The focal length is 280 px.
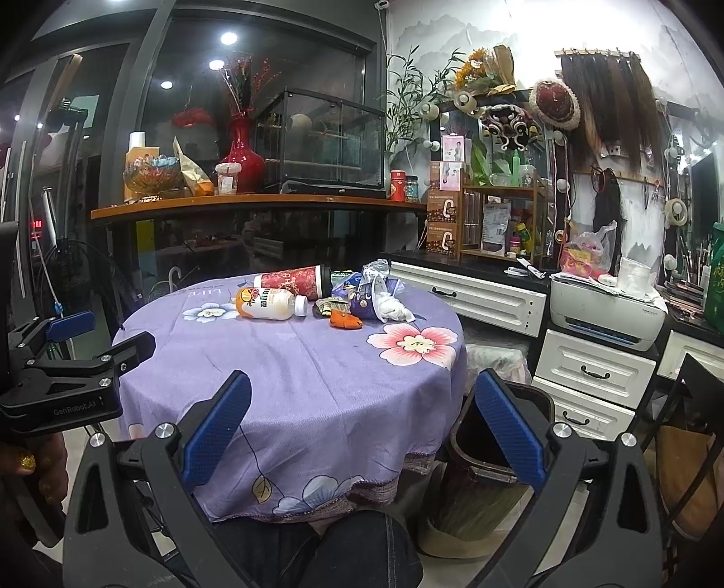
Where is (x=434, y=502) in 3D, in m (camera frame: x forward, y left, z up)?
(0.496, -0.168, -0.489)

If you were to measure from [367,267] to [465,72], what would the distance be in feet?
4.100

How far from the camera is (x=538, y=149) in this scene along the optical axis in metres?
0.939

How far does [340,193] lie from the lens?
48.34 inches

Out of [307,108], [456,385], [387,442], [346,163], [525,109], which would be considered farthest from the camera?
[346,163]

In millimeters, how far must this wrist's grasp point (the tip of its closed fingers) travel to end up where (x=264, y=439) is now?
202

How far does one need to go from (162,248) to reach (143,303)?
563 millimetres

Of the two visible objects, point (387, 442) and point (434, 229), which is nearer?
point (387, 442)

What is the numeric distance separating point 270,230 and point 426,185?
58.45 inches

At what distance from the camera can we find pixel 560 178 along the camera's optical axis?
86.6cm

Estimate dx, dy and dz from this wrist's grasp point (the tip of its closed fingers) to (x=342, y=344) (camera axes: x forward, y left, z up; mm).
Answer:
(313, 33, -47)

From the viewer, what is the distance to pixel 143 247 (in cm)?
114.0

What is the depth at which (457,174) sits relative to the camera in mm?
1203

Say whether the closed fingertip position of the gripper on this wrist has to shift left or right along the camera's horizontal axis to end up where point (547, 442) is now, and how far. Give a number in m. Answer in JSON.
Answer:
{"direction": "right", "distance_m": 0.056}

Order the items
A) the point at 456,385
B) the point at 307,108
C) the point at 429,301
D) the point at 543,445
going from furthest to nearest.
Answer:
the point at 307,108 > the point at 429,301 > the point at 456,385 > the point at 543,445

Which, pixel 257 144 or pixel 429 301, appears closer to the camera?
pixel 429 301

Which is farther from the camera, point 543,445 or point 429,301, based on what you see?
point 429,301

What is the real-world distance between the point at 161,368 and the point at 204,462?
0.357 m

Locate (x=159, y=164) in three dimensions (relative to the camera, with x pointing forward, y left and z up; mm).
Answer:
(692, 693, 438)

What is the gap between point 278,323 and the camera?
518mm

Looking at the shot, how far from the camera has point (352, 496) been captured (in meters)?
0.311

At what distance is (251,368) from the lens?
353 mm

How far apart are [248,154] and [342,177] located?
0.490m

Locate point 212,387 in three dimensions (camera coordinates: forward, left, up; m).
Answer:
(0.299, 0.188, -0.120)

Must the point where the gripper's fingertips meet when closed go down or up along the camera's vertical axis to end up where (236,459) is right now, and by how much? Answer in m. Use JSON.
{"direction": "down", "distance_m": 0.147}

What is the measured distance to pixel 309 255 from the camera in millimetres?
2019

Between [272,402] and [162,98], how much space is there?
3290 mm
